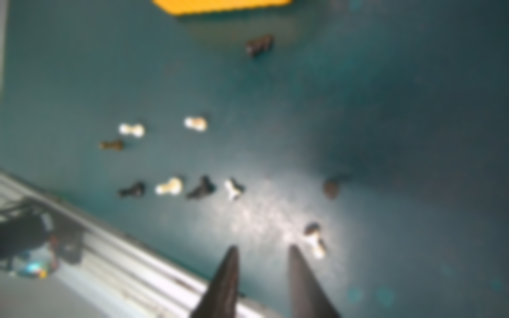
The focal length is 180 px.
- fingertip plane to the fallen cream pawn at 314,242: 7.1 cm.
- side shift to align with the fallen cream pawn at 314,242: Right: 6.0 cm.
